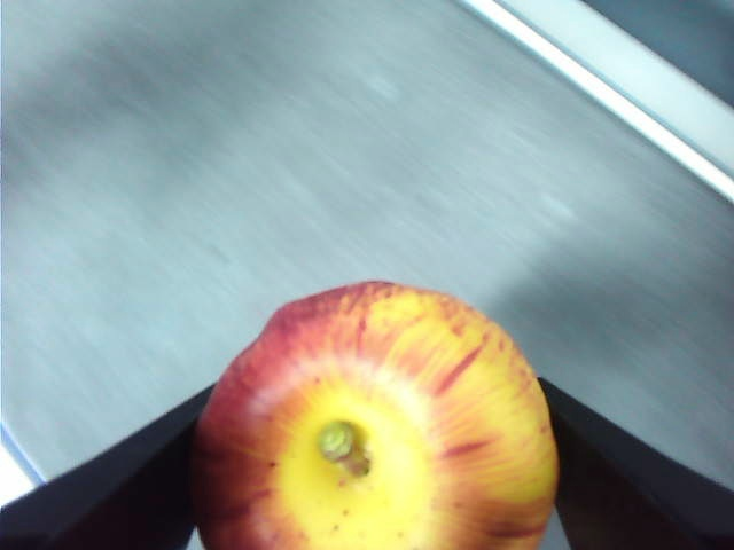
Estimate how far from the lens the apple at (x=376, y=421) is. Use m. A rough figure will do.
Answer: 0.08 m from the camera.
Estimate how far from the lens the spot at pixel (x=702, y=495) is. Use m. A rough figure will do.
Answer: Maybe 0.07 m.
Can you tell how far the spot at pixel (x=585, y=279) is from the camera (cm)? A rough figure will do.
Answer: 27 cm or so.
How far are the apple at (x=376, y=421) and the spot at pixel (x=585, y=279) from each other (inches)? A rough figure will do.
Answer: approx 8 in
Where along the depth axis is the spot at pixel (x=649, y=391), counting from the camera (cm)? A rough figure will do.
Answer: It's roughly 25 cm from the lens.
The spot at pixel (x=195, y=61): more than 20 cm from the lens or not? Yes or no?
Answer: yes
